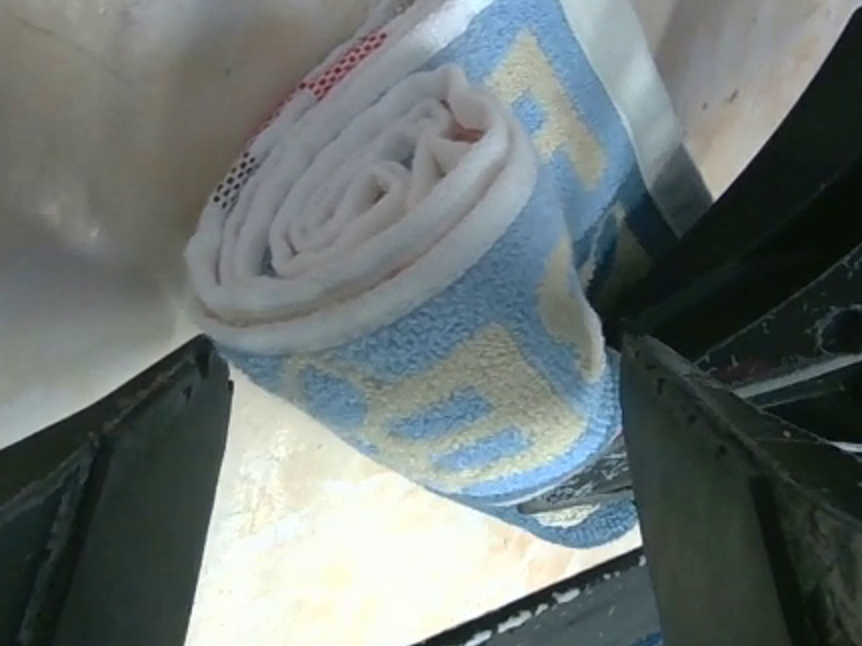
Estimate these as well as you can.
How far am I from the towel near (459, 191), measured at the fingertips? [millimetres] Reply in plain English. Answer: 36 mm.
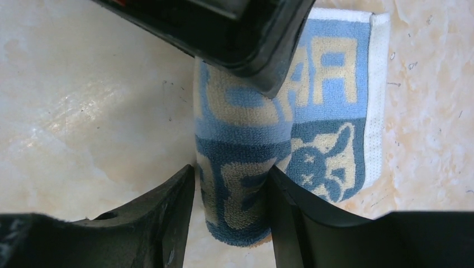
How far am I from the towel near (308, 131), measured at the fingertips? [millimetres] Reply in plain English. Answer: 55 mm.
